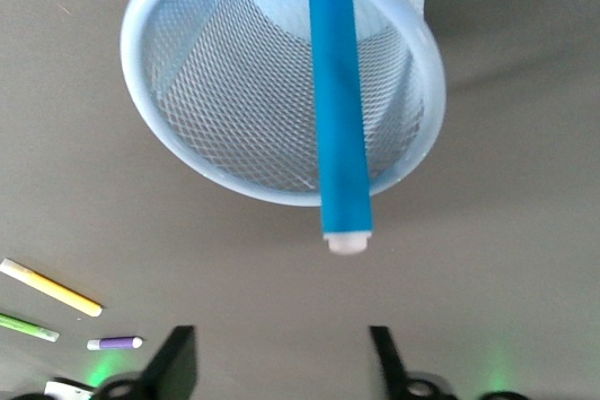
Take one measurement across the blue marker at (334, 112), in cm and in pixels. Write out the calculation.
Physical span ≈ 1.4 cm
Endpoints: (316, 113), (361, 111)
Apparent span = √((361 - 316)² + (113 - 111)²) = 45 px
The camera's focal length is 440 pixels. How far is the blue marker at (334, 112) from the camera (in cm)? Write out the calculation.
Depth = focal length · physical span / apparent span = 440 · 1.4 / 45 = 13.7 cm
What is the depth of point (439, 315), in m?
0.398
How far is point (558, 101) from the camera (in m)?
0.210
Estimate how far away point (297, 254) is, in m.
0.369
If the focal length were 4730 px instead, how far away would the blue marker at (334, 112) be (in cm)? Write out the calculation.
Depth = focal length · physical span / apparent span = 4730 · 1.4 / 45 = 147.2 cm
